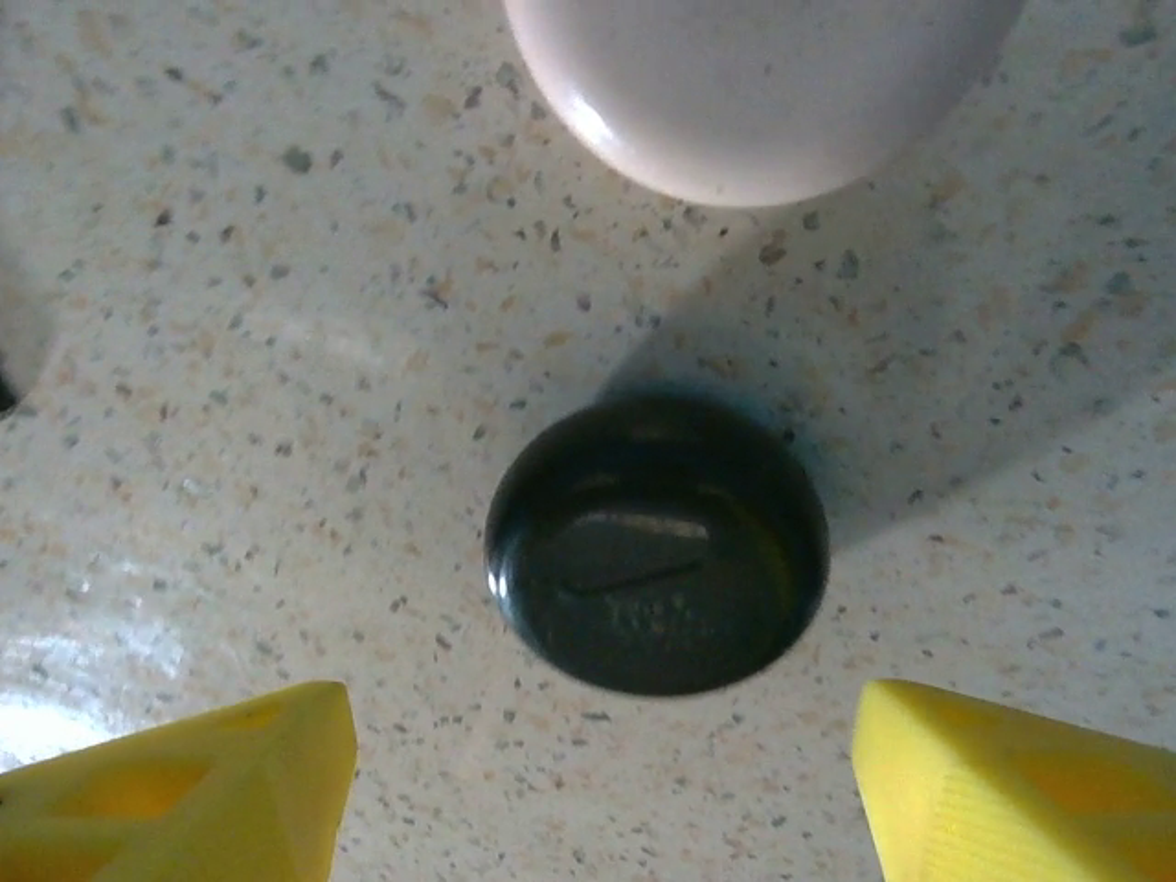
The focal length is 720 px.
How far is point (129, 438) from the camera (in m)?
0.12
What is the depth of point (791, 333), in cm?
9.7
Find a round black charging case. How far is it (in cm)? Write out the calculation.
Position in the image: (656, 544)
Edges: (486, 542), (825, 542)
Apparent span = 825 - 486 = 339 px
Actual span ≈ 4.7 cm
Depth = focal length × actual span / apparent span = 720 × 4.7 / 339 = 10.0 cm
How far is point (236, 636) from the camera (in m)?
0.14
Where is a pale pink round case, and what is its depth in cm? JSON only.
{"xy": [763, 92], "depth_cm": 6.4}
